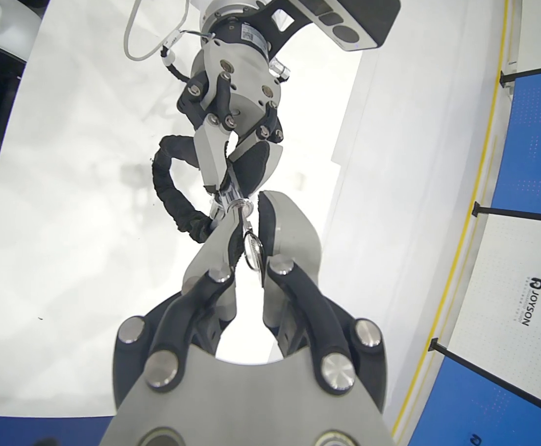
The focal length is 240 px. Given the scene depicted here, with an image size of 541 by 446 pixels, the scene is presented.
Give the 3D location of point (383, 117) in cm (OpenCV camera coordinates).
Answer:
(75.8, -70.8, 153.1)

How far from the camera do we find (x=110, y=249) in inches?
15.57

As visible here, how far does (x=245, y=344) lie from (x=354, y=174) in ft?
4.095

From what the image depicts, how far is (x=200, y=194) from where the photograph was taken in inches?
17.72

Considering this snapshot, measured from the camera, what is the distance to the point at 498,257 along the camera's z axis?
7.637 feet

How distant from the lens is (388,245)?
1808 mm

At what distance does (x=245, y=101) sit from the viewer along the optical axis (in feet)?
0.583

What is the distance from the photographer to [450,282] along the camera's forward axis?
2.470 metres

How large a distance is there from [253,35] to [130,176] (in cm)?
31.3

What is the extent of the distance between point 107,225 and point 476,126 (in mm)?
3072

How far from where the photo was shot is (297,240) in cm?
10.0

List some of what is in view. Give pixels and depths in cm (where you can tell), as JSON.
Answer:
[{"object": "lock", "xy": [234, 199], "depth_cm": 15.3}, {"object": "key", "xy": [249, 234]}]

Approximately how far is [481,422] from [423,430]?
0.609 m

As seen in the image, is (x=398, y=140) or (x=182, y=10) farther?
(x=398, y=140)

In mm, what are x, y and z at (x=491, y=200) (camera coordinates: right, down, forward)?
(2330, -230, 2404)

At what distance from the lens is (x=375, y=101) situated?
1.466 meters

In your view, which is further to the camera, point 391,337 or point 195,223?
point 391,337

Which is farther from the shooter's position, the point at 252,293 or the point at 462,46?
the point at 462,46
